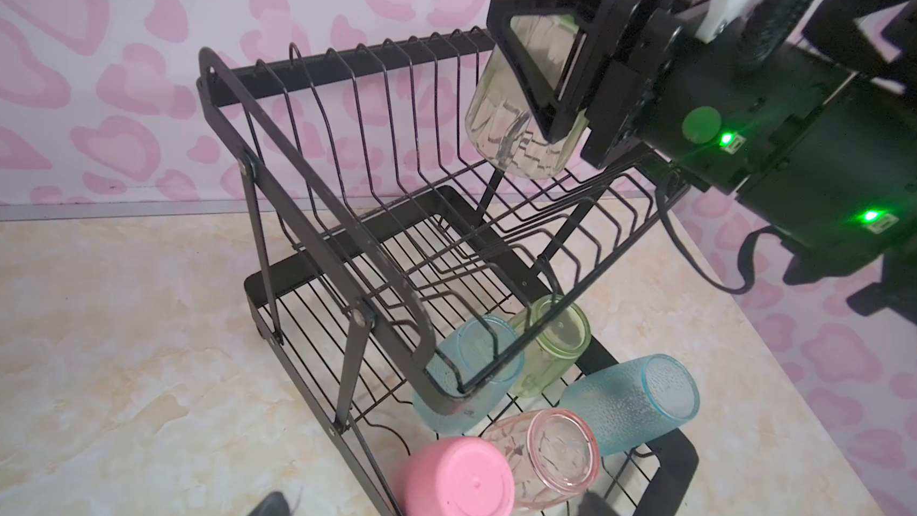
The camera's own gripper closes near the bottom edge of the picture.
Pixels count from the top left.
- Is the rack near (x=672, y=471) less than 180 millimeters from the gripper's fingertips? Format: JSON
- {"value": false}
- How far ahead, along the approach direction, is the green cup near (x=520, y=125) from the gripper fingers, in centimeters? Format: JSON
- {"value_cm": 20.5}
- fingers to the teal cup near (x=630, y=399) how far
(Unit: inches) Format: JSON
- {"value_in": 11.4}
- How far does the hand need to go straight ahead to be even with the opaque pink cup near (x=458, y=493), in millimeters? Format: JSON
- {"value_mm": 99}
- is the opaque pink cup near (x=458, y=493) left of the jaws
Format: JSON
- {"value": false}
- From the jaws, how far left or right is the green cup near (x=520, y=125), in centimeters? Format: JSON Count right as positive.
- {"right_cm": 6.0}
